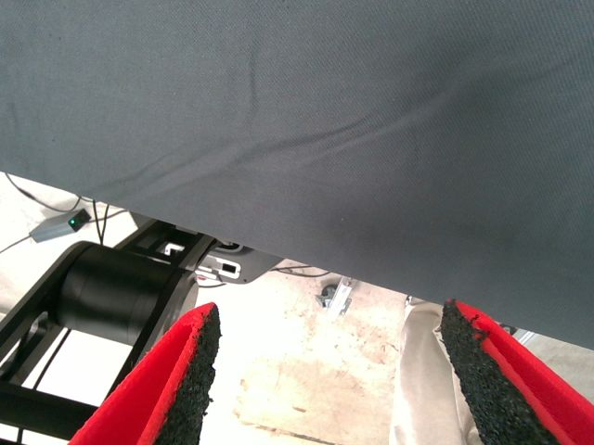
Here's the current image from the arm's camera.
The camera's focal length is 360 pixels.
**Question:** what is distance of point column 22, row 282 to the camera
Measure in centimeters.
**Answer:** Approximately 184.4 cm.

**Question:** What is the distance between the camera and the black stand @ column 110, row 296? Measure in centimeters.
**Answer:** 46.4 cm from the camera.

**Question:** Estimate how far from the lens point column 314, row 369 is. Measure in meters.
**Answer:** 1.972 m, roughly.

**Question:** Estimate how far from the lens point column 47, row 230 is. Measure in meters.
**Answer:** Depth: 1.516 m.

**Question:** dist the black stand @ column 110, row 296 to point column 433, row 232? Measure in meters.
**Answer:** About 0.429 m.

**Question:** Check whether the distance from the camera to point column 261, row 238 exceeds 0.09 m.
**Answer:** yes

